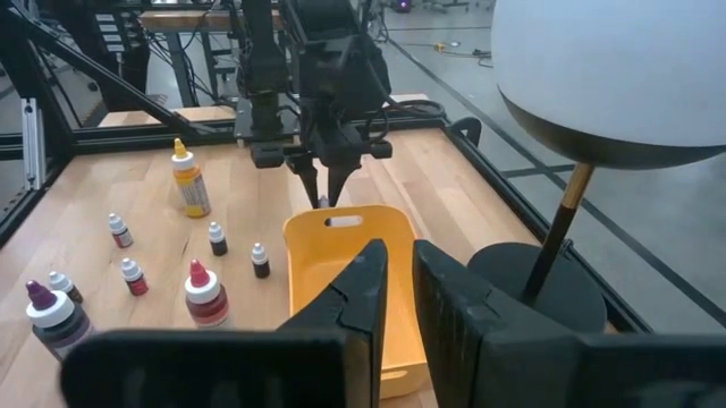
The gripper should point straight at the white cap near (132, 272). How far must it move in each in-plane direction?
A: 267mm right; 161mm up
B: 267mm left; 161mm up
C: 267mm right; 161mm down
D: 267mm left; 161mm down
D: 267mm left; 161mm down
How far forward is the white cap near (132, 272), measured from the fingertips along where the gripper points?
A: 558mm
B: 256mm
B: 256mm
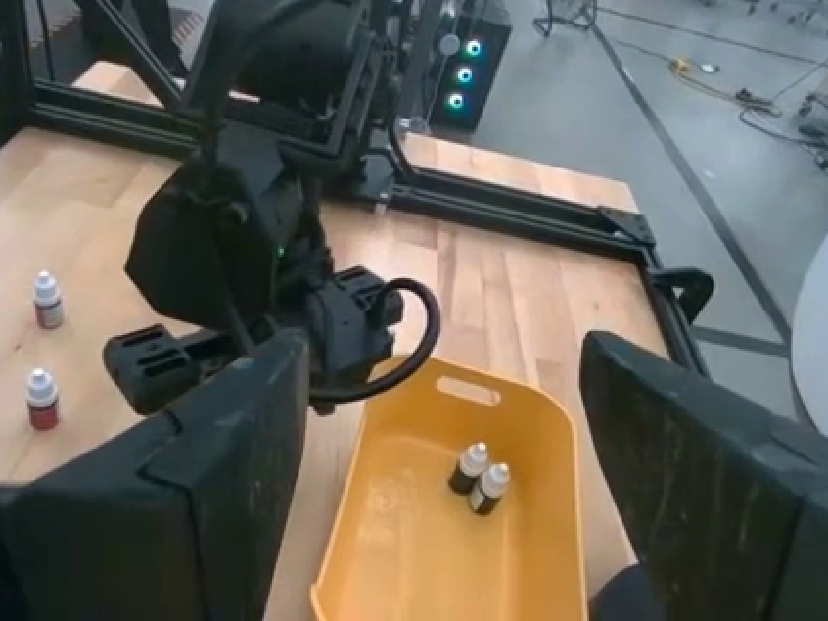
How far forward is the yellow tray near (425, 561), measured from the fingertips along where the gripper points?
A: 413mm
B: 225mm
B: 225mm
